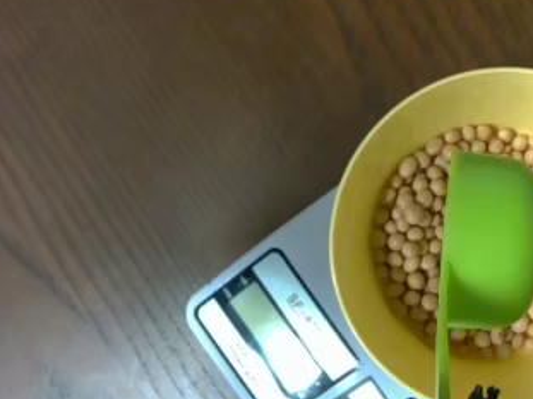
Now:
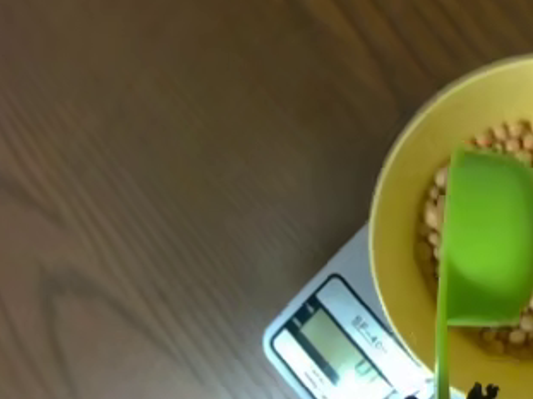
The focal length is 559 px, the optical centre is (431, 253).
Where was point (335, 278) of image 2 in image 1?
[274, 252]
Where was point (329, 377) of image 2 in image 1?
[255, 352]
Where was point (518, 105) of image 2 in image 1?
[490, 110]
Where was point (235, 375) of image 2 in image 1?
[148, 340]
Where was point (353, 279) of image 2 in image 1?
[294, 256]
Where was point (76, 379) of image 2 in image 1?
out of view
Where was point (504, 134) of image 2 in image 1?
[472, 135]
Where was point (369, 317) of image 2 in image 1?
[305, 296]
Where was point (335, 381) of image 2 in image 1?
[260, 356]
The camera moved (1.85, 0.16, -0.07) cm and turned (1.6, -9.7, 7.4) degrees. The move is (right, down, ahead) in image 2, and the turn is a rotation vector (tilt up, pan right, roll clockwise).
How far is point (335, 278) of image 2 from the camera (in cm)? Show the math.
Same point in image 1: (274, 252)
Lens distortion: small
Corrected for the turn = (274, 252) rotated by (-1.6, 9.7, -7.4) degrees = (374, 281)
Shift in x = 374 − 335 = 39 px
Pixels from centre = 374 − 431 = -57 px
Depth = (focal length × move right − pixels from centre × move ahead) / shift = (559 × 1.85 − (-57) × (-0.07)) / 39 = (1034.15 − 3.99) / 39 = 1030.16 / 39 = 26.4 cm
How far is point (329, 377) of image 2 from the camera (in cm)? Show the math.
Same point in image 1: (255, 352)
Lens distortion: small
Corrected for the turn = (255, 352) rotated by (-1.6, 9.7, -7.4) degrees = (368, 380)
Shift in x = 368 − 329 = 39 px
Pixels from centre = 368 − 431 = -63 px
Depth = (focal length × move right − pixels from centre × move ahead) / shift = (559 × 1.85 − (-63) × (-0.07)) / 39 = (1034.15 − 4.41) / 39 = 1029.74 / 39 = 26.4 cm
